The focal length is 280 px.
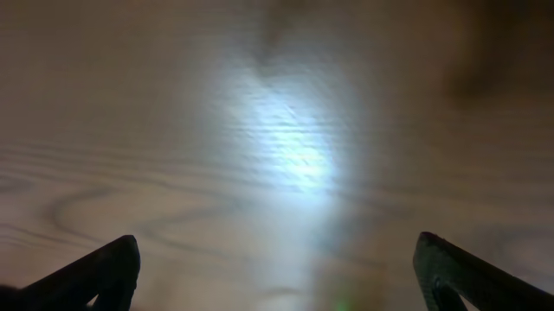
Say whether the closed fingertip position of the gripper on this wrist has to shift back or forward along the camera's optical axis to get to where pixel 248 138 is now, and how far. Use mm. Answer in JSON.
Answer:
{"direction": "forward", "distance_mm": 61}

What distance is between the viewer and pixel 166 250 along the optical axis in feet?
0.769

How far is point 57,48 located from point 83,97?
0.028 meters

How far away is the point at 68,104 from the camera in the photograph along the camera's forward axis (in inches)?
6.72

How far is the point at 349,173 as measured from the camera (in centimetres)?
15.4

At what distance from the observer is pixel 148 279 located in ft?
0.881

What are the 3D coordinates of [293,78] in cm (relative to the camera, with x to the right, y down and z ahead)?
(0.9, -3.6, 13.2)

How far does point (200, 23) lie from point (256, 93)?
0.041 meters

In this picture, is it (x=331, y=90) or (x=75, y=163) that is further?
(x=75, y=163)

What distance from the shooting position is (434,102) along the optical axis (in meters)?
0.124

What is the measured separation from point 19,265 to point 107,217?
0.192 meters

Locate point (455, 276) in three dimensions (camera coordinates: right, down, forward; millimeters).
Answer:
(48, 33, 74)

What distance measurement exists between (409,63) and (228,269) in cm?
19.9

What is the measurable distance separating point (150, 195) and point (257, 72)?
125mm

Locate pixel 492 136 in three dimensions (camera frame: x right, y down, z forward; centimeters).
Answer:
(9.9, -0.8, 12.7)

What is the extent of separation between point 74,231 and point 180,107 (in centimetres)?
18.8

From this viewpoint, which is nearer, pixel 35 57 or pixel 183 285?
pixel 35 57

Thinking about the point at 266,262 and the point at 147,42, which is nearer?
the point at 147,42

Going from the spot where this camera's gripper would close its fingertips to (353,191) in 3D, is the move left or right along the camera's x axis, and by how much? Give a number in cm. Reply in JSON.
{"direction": "right", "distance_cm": 4.5}

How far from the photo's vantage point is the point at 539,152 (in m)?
0.126

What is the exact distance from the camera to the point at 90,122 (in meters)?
0.175

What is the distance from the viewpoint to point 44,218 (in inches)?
9.82

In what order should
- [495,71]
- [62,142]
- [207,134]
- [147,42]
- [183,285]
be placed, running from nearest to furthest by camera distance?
[495,71]
[147,42]
[207,134]
[62,142]
[183,285]

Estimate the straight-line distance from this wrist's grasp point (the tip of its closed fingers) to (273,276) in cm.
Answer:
14.1

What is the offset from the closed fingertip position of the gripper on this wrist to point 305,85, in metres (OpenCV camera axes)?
(0.015, -0.067, 0.038)

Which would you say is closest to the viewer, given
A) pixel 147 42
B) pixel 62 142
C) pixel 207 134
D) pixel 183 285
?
pixel 147 42

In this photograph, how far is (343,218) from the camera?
0.173 meters
